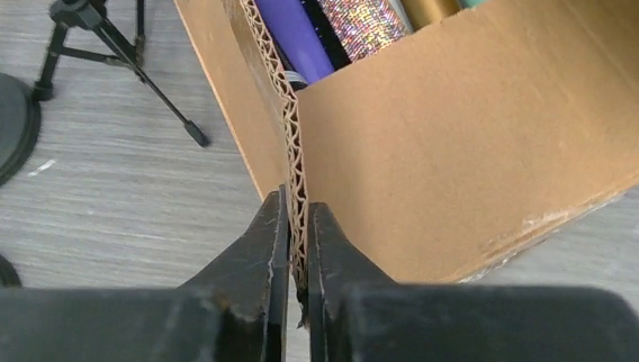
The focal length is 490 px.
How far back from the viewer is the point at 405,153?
210 mm

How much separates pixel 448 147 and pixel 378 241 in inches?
1.97

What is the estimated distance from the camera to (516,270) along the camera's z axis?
310 mm

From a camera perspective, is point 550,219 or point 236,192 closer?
point 550,219

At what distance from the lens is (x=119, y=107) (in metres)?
0.387

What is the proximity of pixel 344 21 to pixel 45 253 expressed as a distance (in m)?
0.277

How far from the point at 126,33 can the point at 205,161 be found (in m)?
0.146

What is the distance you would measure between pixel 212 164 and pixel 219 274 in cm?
28.1

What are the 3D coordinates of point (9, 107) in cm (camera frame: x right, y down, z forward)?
(-25.1, -6.0, 38.4)

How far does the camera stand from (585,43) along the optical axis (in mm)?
212

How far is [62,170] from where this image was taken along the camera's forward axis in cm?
37.8

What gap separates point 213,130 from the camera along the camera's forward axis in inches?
14.50

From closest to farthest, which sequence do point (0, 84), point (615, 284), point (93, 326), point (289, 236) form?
1. point (93, 326)
2. point (289, 236)
3. point (615, 284)
4. point (0, 84)

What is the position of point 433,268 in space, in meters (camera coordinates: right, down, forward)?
(0.045, 0.035, 0.197)

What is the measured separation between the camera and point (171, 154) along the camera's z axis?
1.207 ft

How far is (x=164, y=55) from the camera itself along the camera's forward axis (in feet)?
1.296

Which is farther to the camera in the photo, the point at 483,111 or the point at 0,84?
the point at 0,84

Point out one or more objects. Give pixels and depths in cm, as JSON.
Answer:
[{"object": "open cardboard box", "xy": [528, 132], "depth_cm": 20.7}]
